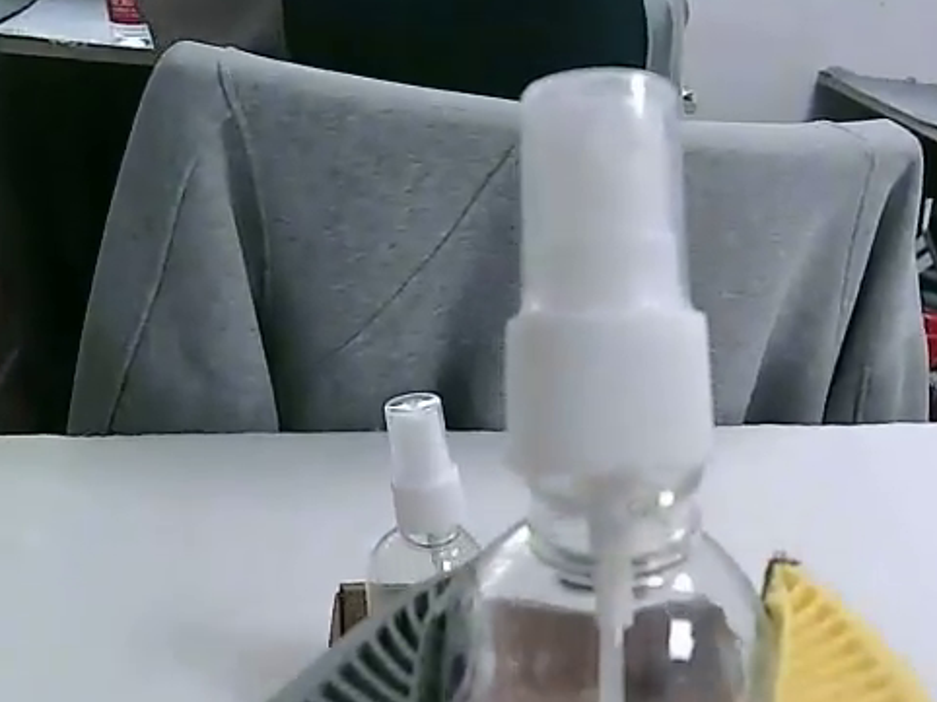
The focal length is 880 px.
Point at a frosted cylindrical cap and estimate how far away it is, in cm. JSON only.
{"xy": [601, 150], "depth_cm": 9.5}
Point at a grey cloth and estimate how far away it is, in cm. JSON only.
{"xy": [308, 263], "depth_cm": 54.9}
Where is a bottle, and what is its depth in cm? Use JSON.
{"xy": [613, 640], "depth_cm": 9.8}
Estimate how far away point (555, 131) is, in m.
0.096
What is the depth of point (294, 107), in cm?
49.8
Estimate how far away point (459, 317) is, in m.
0.575
